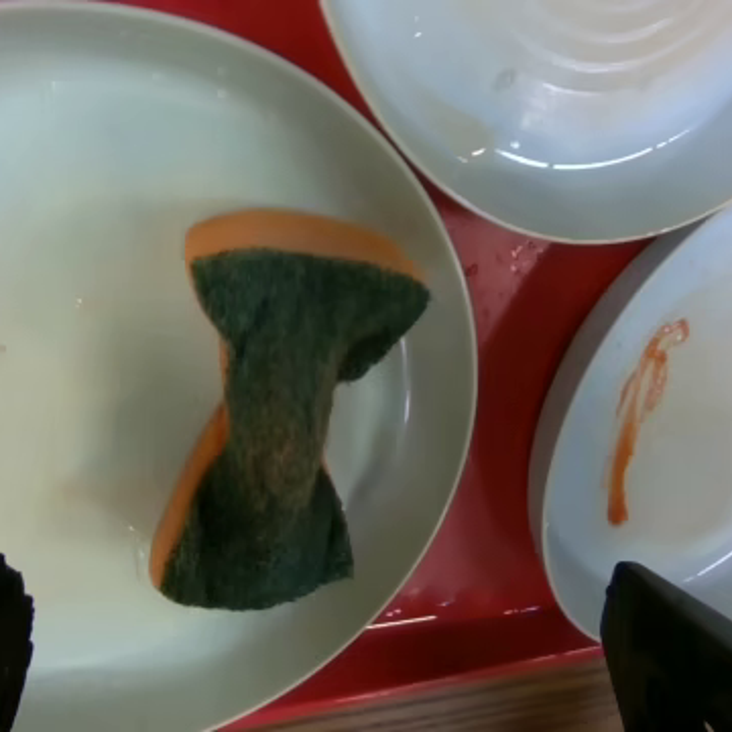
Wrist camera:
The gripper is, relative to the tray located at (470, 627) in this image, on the left.
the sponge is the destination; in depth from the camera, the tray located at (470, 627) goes closer
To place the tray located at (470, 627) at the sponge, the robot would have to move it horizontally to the left in the image.
